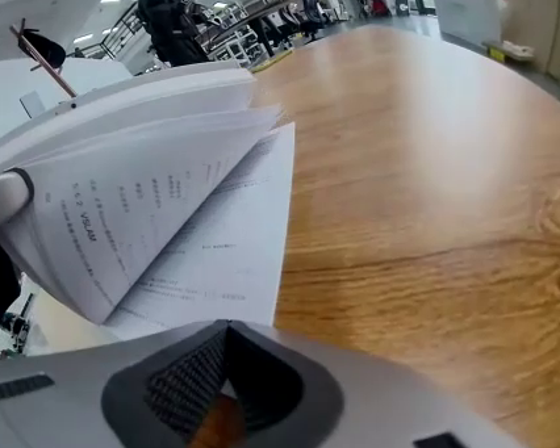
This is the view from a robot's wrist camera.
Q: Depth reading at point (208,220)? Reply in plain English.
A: Around 0.174 m.
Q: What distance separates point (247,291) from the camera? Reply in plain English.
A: I'd estimate 0.119 m.
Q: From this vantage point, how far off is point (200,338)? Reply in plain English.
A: 0.077 m.
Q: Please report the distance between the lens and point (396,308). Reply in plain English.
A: 0.089 m from the camera.
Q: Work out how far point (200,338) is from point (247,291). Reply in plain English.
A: I'd say 0.045 m.
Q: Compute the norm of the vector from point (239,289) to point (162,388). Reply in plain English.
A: 0.076 m
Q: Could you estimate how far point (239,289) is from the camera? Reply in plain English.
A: About 0.121 m.
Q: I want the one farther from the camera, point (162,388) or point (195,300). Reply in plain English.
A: It's point (195,300).
